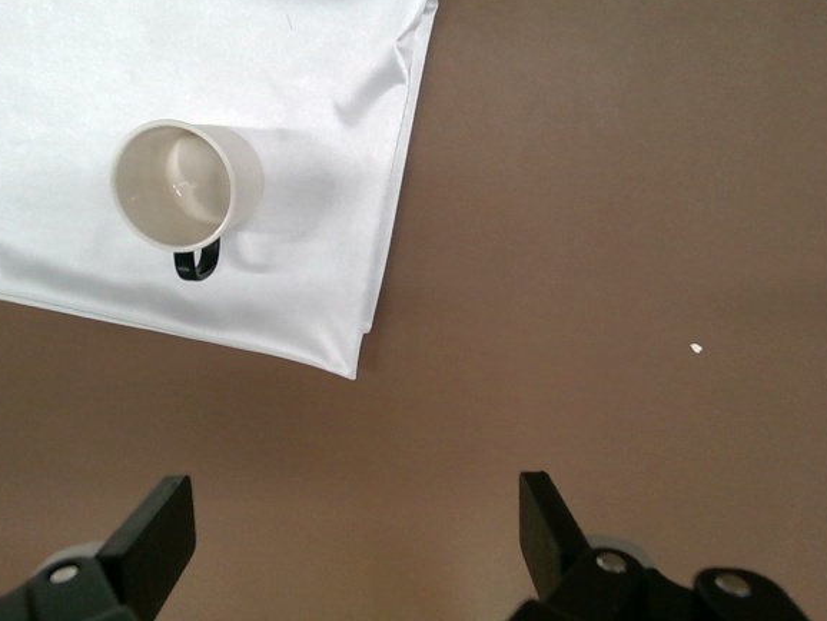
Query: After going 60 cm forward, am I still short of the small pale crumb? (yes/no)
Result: No
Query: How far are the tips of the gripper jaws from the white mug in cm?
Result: About 38.8 cm
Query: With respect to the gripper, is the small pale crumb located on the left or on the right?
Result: Right
